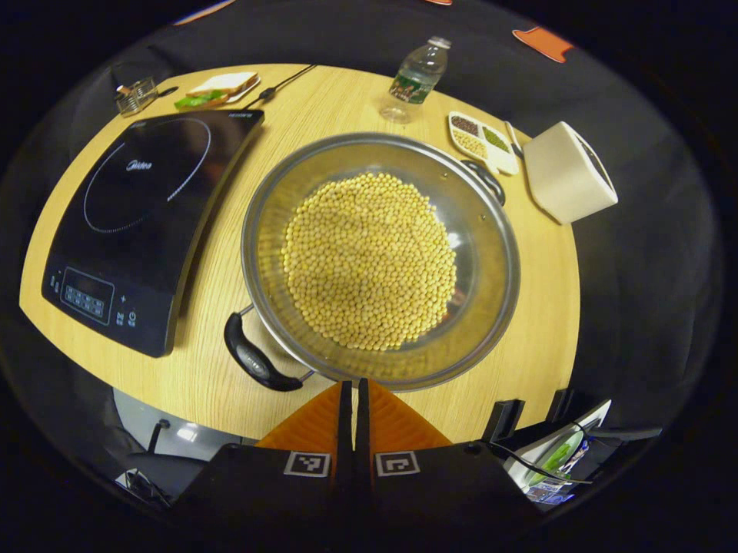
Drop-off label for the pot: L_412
Compute the depth of the wooden table near <289, 130> in camera coordinates. 28.0 cm
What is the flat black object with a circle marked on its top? It is an induction cooktop.
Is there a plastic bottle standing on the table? Yes, a clear plastic bottle is standing on the table.
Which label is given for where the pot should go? The pot should go to L_412.
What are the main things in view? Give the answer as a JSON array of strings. ["metal pot", "yellow beans", "black cooktop", "clear bottle", "sandwich", "white divided tray", "white container", "wooden table"]
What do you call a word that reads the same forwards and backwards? A palindrome
